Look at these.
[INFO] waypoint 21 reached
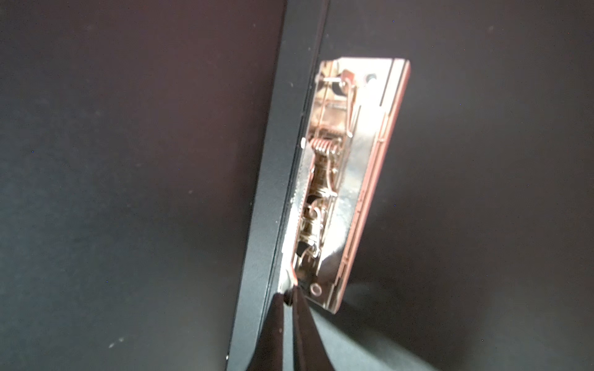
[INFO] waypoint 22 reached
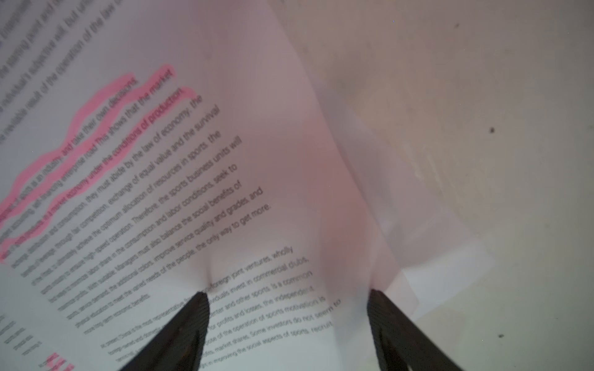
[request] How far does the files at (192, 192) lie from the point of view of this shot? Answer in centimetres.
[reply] About 9.4 centimetres from the camera.
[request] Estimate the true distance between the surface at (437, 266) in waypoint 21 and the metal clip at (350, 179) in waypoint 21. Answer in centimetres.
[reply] Around 4.1 centimetres, point to point.
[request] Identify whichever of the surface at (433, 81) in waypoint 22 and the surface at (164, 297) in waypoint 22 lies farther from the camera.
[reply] The surface at (164, 297) in waypoint 22 is the farther one.
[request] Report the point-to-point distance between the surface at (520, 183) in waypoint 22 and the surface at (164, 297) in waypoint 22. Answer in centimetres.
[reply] Looks like 17.7 centimetres.
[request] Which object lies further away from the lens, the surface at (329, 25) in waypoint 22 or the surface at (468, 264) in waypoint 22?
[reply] The surface at (468, 264) in waypoint 22 is deeper.
